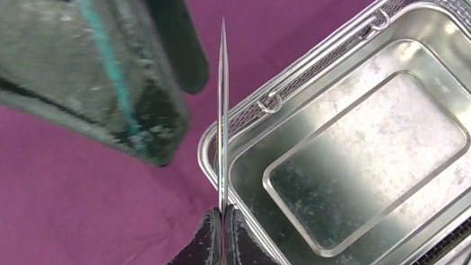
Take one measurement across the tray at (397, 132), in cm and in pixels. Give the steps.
Actual span ≈ 17.0 cm
Edges: (309, 52), (447, 233)
Span in the image = sqrt((447 - 309)^2 + (233 - 52)^2) = 228 px
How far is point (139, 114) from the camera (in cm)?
7.7
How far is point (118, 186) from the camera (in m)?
0.35
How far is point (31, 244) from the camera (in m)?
0.34
